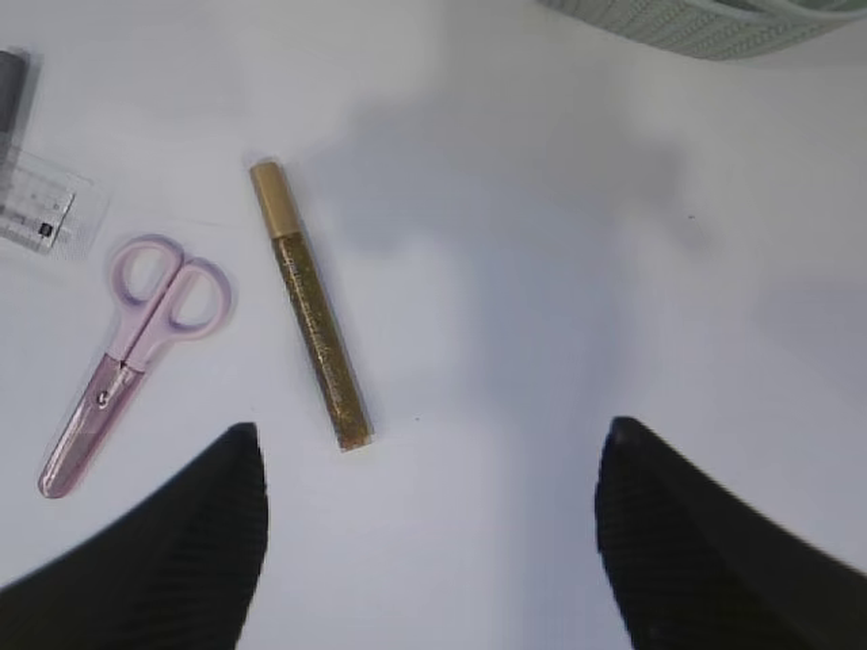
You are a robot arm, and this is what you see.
If the gripper needs to retreat from the pink scissors, does it go right or left from the camera's viewpoint?
Answer: right
If this photo were rotated 360 degrees, which side would the basket seen at (714,30) be on, left or right?
Answer: right
If someone said the camera shows the pink scissors on the gripper's left, would you disagree or agree?
Answer: agree
